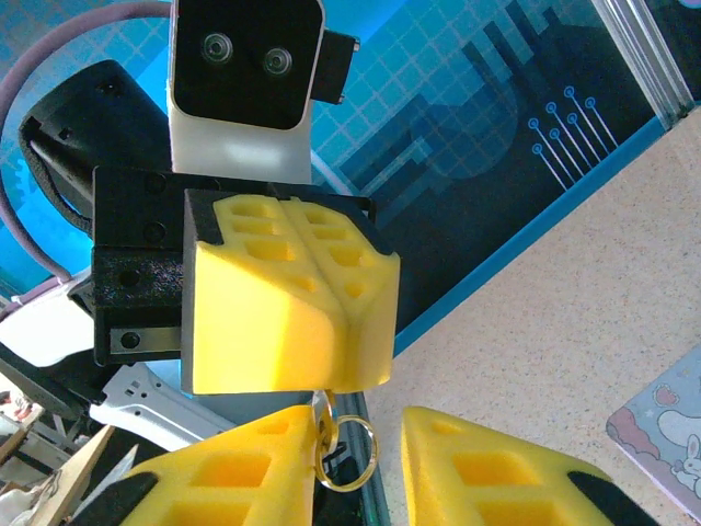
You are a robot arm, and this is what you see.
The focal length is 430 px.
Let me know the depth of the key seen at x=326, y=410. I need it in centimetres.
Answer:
About 8.9 cm.
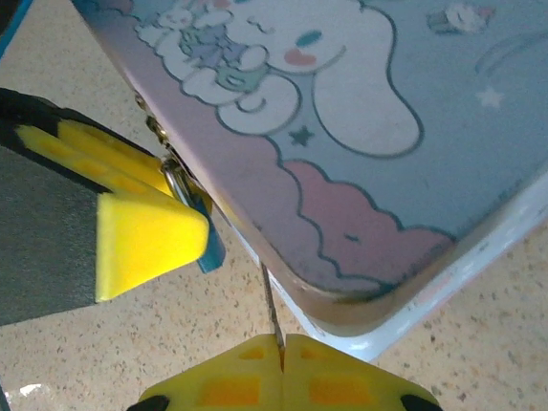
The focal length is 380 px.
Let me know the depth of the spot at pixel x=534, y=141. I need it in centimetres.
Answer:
About 7.3 cm.
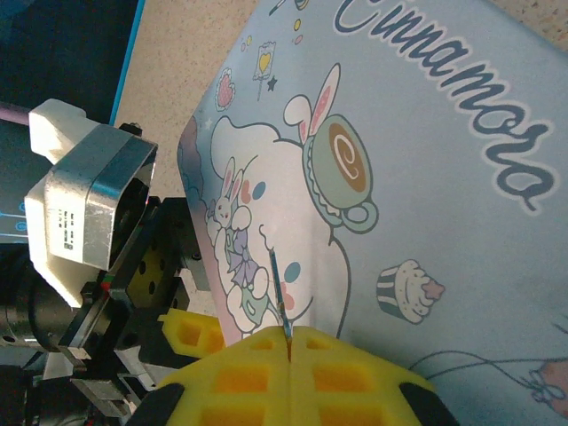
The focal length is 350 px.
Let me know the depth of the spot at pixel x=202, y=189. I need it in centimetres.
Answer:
About 16.0 cm.
